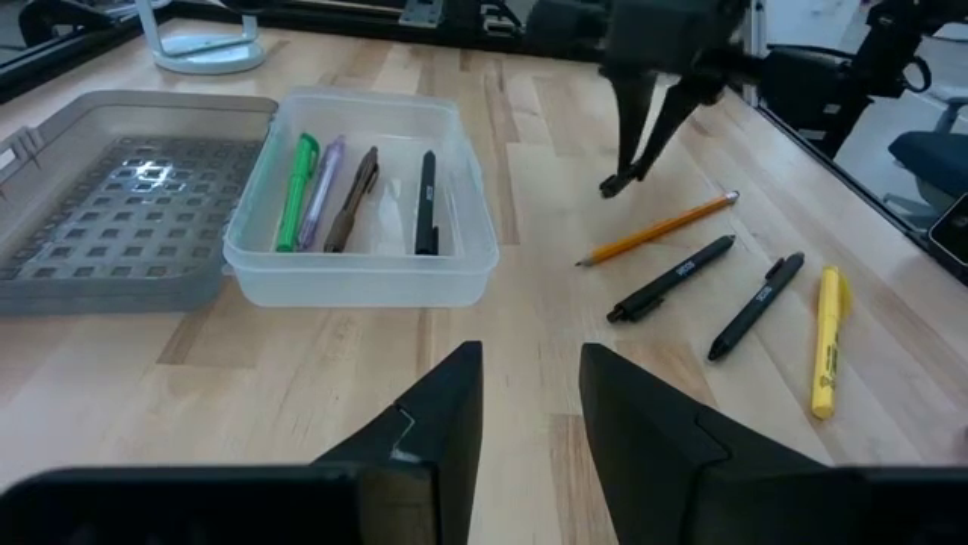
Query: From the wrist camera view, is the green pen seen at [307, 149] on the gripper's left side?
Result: yes
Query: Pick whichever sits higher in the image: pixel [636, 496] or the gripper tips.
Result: the gripper tips
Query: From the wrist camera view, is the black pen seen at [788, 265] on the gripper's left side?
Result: no
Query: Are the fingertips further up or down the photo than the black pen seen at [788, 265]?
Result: down
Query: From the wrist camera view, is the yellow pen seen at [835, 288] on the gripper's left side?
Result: no
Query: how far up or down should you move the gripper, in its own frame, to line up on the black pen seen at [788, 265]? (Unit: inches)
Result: down 2
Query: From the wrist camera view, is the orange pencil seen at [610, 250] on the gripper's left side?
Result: no
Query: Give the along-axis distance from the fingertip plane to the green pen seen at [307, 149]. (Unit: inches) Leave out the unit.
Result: 11
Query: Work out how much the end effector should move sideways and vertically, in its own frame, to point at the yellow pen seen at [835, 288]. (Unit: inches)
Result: right 8; down 2
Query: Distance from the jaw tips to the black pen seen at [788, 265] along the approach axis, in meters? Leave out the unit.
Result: 0.23
